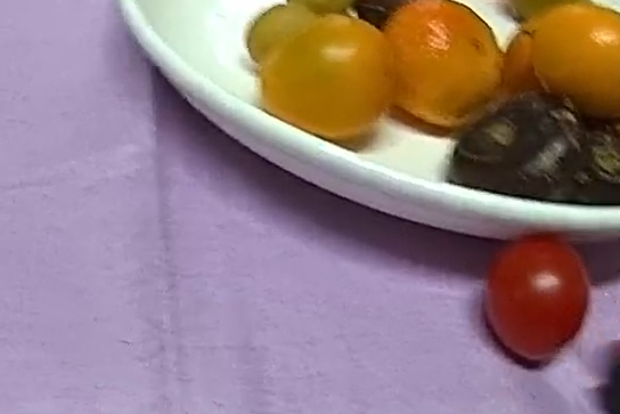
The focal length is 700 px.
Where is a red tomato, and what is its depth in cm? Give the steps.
Position in the image: (533, 281)
Endpoints: (530, 362), (543, 236)
Span in the image = sqrt((543 - 530)^2 + (362 - 236)^2) = 127 px
True span: about 3.2 cm
Distance from the camera = focal length * true span / span in the image = 700 * 3.2 / 127 = 17.6 cm
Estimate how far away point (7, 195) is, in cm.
19.2
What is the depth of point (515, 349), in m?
0.171
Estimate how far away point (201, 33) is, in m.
0.249
